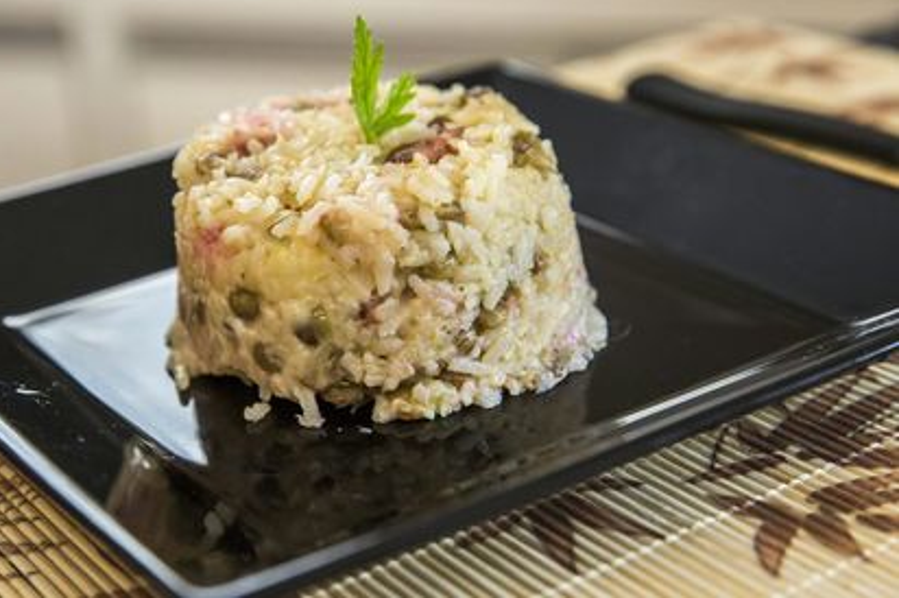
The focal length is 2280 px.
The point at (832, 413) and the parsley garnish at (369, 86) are 126 mm apart.
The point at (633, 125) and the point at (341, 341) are 153 mm apart.
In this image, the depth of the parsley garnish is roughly 516 mm.
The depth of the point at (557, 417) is 498 mm.
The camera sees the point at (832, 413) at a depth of 500 mm.
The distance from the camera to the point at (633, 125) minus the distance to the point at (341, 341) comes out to 119 mm.
